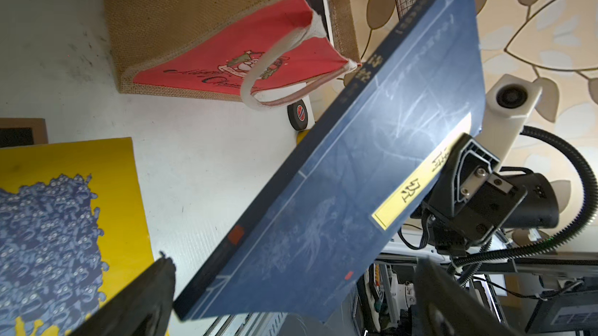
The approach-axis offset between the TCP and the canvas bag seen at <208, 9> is 20.4 centimetres.
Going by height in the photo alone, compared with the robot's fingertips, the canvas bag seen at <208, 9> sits higher.
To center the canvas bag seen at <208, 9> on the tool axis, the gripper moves 8.6 centimetres to the left and 8.3 centimetres up.
